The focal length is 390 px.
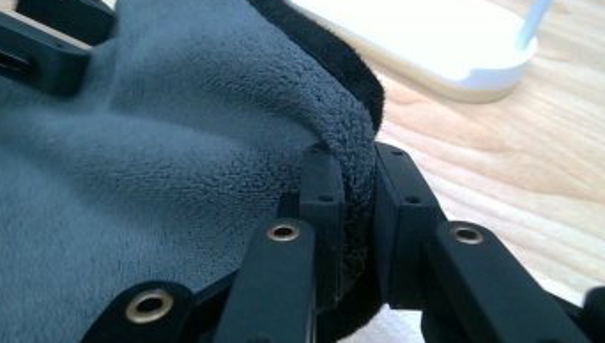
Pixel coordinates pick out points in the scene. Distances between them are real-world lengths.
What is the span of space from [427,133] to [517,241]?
6.7 cm

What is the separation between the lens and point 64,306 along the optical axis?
0.117m

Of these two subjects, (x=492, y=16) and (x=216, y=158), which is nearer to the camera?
(x=216, y=158)

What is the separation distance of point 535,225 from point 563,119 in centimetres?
7.7

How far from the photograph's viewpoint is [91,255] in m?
0.130

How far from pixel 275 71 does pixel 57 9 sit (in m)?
0.149

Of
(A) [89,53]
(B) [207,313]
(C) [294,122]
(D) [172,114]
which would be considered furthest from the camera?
(A) [89,53]

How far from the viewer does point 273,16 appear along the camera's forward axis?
4.70 inches

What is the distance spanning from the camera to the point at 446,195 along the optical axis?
6.73 inches

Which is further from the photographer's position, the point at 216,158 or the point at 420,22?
the point at 420,22

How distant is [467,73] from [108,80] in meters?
0.175

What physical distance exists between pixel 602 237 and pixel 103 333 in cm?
18.6

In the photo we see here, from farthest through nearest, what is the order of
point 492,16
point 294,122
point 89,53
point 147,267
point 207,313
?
point 492,16 → point 89,53 → point 147,267 → point 294,122 → point 207,313

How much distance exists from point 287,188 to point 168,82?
0.074m

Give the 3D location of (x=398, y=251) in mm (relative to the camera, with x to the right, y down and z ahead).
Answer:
(19, 16, 77)

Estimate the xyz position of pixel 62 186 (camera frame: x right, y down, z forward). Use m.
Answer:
(-0.091, 0.006, 0.151)

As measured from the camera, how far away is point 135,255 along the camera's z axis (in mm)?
127

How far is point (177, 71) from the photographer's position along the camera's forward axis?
138mm

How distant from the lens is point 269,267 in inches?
2.41

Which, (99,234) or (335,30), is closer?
(99,234)

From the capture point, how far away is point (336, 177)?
0.083 meters

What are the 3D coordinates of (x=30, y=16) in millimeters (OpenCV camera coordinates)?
(-131, -75, 189)

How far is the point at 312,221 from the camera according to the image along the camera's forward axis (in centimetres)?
7.4
